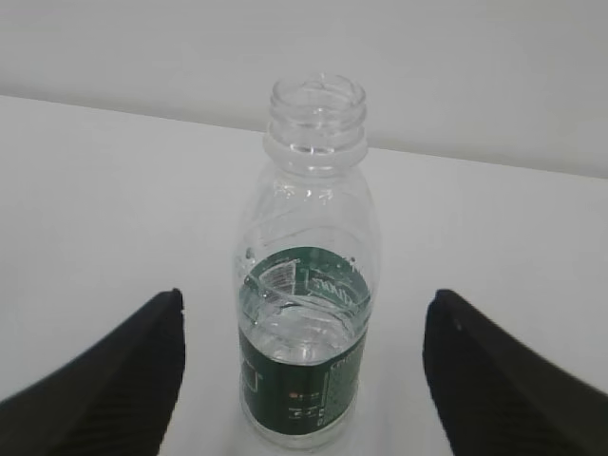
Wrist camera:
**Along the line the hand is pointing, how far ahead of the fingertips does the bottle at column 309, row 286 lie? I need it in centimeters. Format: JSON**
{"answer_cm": 4.8}

